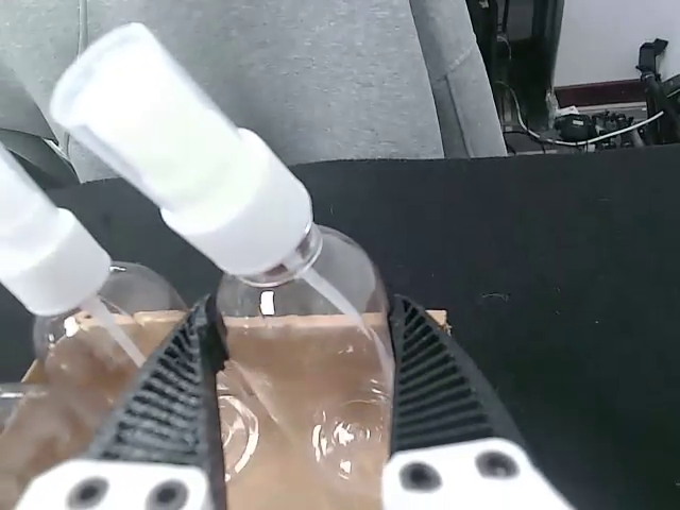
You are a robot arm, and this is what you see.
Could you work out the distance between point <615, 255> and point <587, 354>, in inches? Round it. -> 2 in.
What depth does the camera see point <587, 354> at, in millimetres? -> 192 mm.
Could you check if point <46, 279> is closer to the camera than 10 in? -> Yep.
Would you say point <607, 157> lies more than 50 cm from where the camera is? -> Nope.
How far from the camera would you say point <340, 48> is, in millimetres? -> 377 mm.
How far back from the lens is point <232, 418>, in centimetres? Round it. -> 19 cm.
